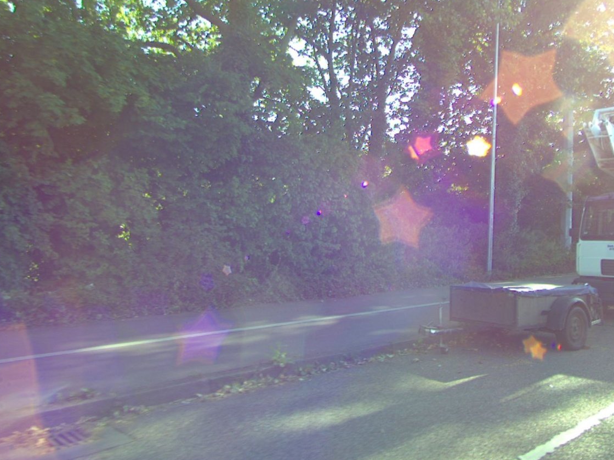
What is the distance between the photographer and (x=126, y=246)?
9076mm

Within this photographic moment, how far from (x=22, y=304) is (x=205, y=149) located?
14.0 feet

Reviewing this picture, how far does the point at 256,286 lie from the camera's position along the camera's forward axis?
34.3 feet

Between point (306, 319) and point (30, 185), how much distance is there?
15.9 feet

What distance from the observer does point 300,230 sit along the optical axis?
451 inches

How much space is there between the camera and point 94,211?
9106 millimetres

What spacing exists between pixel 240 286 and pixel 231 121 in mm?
2874

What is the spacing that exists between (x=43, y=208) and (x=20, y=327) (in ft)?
6.82

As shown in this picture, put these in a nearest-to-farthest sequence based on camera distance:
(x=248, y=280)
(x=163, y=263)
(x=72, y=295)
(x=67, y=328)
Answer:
(x=67, y=328), (x=72, y=295), (x=163, y=263), (x=248, y=280)

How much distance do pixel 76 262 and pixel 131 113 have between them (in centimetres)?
257

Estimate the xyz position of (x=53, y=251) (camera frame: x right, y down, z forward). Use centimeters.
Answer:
(-386, 32, 801)

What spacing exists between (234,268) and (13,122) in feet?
15.3

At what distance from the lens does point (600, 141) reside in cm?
946

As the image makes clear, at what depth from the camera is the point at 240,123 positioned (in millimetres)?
9630

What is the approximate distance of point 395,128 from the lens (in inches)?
859

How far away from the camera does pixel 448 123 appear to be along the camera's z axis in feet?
85.2

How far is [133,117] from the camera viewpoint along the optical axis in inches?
345

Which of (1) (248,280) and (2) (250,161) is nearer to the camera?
(1) (248,280)

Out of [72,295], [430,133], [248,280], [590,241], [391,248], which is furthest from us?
[430,133]

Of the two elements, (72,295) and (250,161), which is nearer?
(72,295)

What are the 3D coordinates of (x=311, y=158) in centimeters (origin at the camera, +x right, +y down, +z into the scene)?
(8, -151, 1204)

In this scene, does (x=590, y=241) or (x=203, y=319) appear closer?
(x=203, y=319)

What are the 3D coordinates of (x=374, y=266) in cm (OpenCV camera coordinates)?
(158, 84, 1320)
